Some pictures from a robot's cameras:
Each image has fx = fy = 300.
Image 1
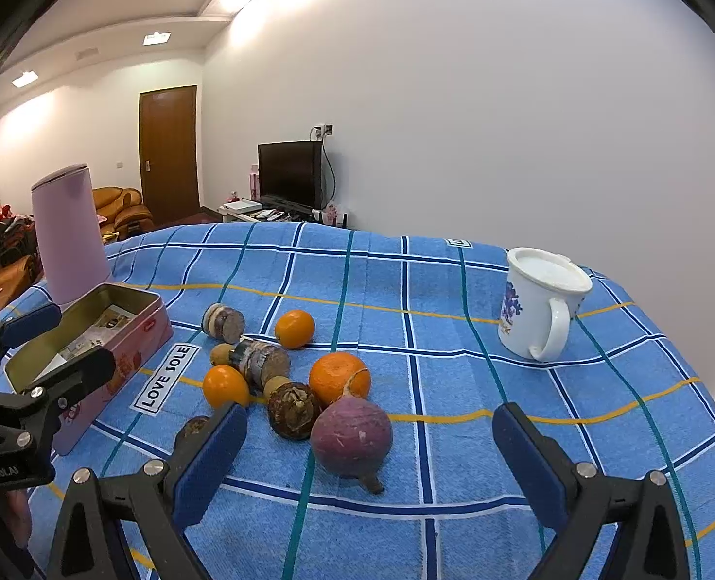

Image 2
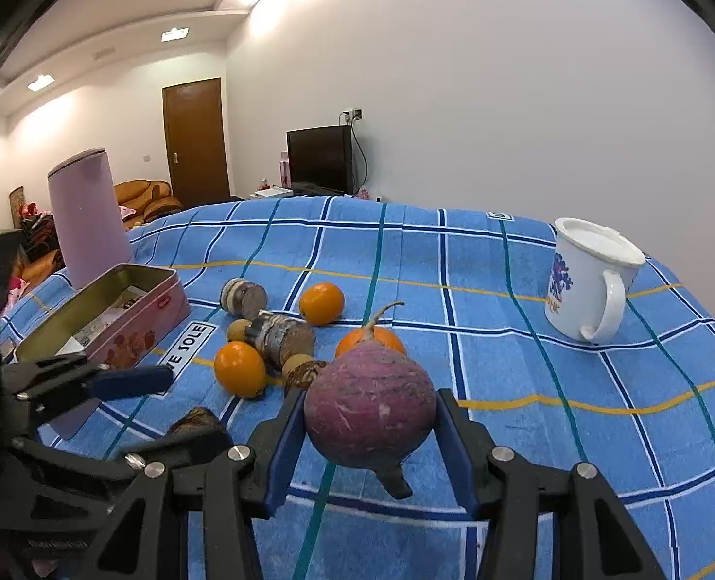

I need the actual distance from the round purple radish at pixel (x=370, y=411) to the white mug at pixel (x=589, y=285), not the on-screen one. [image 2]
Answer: approximately 8.9 in
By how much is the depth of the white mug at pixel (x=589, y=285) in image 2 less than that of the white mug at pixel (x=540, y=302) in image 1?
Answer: 1.8 in
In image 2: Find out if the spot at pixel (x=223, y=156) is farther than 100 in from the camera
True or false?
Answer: true
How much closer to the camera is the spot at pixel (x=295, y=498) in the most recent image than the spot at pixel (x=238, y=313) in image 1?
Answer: 6.5 in
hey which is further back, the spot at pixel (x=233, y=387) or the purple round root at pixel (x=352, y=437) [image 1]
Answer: the spot at pixel (x=233, y=387)
